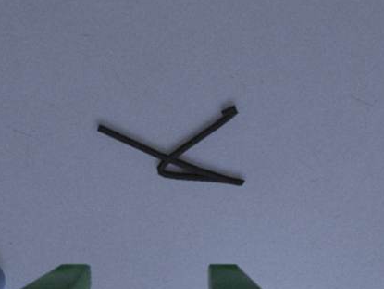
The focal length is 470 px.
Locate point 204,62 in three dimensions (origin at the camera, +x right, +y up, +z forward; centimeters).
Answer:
(0.9, 5.9, 33.4)

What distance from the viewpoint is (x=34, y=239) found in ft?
1.168

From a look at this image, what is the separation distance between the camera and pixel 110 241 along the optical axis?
1.168 feet

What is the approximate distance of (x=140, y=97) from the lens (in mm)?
338

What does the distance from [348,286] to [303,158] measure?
10.8cm

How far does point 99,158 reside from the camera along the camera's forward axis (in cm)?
34.5

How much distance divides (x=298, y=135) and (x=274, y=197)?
5.0 cm

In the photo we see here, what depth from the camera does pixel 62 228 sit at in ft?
1.163

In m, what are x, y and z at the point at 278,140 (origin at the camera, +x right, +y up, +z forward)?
(0.064, 0.003, 0.343)

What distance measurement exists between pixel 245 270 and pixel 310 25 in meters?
0.188

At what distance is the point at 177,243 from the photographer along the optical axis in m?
0.356

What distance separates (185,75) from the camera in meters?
0.335

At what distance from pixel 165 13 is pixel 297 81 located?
0.106m

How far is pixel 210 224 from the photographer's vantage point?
1.160 ft

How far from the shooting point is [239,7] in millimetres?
328

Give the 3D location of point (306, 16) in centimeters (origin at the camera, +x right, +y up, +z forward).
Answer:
(8.1, 9.0, 32.8)
